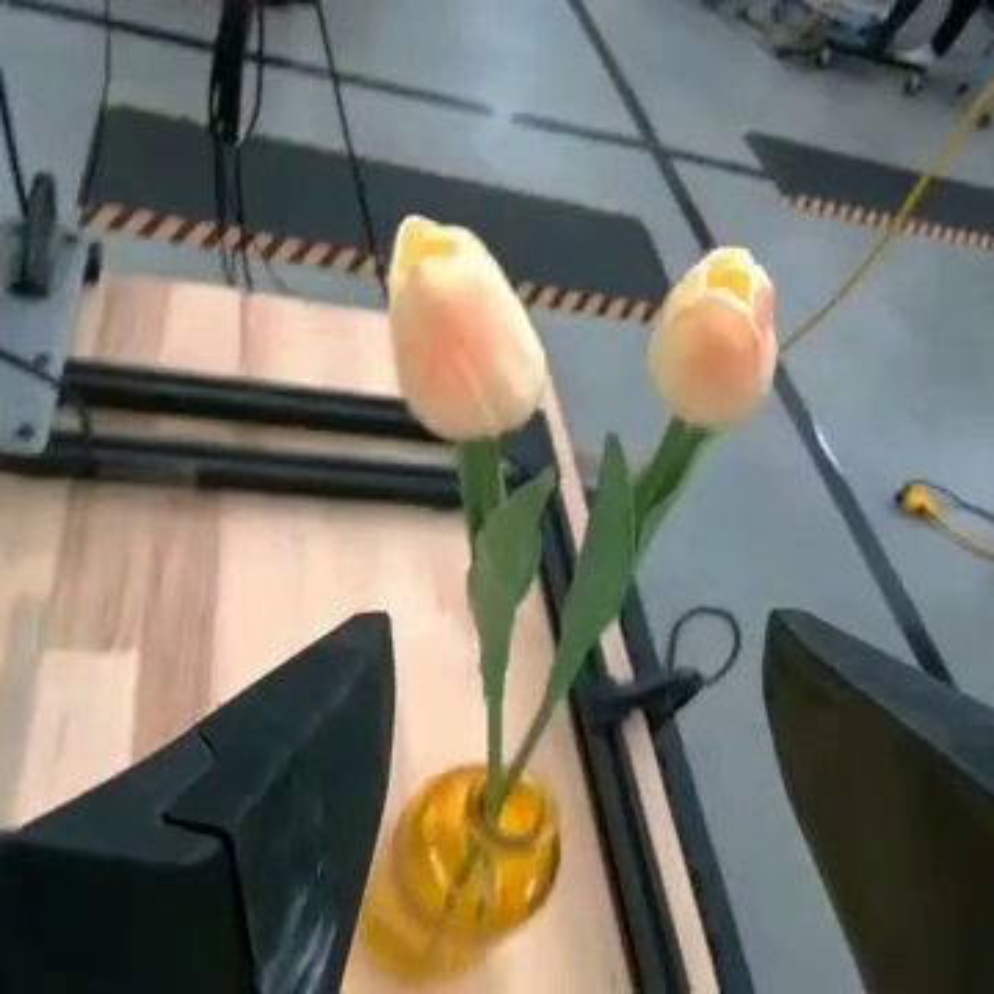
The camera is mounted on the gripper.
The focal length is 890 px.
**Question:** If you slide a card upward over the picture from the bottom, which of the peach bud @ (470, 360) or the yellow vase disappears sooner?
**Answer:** the yellow vase

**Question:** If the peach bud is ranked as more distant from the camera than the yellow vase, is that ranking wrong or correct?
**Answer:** wrong

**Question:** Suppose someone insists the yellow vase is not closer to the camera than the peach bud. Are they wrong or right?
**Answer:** right

